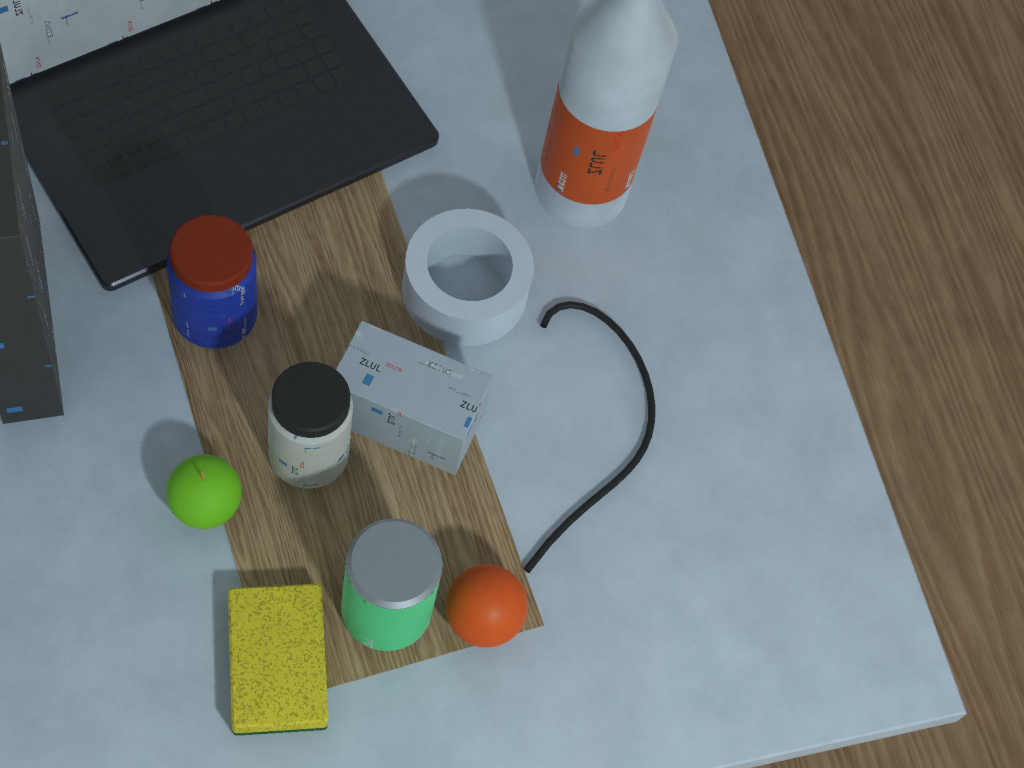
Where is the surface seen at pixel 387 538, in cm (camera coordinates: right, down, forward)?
(-9.6, 11.9, 134.4)

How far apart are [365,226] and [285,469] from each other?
268 millimetres

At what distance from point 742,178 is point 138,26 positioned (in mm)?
587

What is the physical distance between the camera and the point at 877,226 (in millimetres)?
2498

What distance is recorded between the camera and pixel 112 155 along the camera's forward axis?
158.5 centimetres

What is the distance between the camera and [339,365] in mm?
1448

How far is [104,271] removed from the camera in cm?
153.1

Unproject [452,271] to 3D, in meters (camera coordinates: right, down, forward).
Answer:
(-0.054, -0.102, 1.588)

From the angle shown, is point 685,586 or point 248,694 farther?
point 685,586

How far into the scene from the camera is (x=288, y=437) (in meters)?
1.39

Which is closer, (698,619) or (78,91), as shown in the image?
(698,619)

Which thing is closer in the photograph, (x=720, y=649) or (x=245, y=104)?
(x=720, y=649)

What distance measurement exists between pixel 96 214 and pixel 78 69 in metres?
0.16

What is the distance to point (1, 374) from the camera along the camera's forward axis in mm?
1392

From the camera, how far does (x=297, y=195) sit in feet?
5.22

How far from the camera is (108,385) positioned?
1.50m

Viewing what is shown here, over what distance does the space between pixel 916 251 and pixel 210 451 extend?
1329 millimetres

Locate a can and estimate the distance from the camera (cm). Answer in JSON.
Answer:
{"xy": [390, 584], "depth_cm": 132.8}
